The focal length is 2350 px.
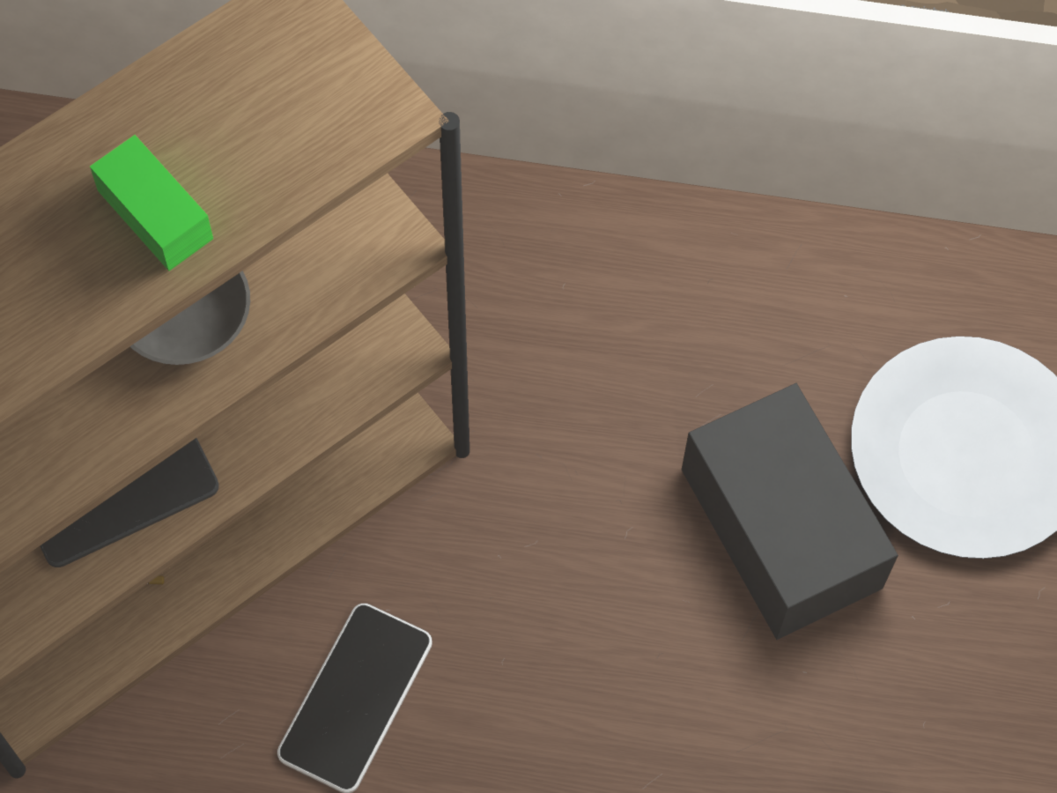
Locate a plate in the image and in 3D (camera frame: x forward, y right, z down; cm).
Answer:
[961, 446], at (217.4, 40.0, 4.6)

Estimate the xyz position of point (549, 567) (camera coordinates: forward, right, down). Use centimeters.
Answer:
(212.6, 1.9, 15.5)

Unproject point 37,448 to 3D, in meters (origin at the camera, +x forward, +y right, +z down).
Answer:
(1.729, -0.361, 0.038)

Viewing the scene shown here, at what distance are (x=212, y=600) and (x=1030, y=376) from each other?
77.9cm

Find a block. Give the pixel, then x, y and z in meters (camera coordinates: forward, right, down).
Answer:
(151,203), at (1.551, -0.248, -0.127)

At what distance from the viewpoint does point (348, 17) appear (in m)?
1.650

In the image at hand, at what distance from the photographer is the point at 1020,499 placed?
2153 mm

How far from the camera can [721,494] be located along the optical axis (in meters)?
2.065

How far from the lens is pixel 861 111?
2394mm

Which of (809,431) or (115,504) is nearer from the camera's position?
(115,504)

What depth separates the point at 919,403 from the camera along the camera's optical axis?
2.190m

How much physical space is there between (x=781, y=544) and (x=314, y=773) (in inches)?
17.76

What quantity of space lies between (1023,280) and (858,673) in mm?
429

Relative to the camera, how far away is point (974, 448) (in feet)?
7.128

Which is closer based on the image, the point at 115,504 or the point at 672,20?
the point at 115,504

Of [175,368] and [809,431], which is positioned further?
[809,431]

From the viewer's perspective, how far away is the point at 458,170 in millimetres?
1672

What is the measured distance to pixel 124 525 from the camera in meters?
1.906

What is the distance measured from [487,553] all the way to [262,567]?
0.203 meters
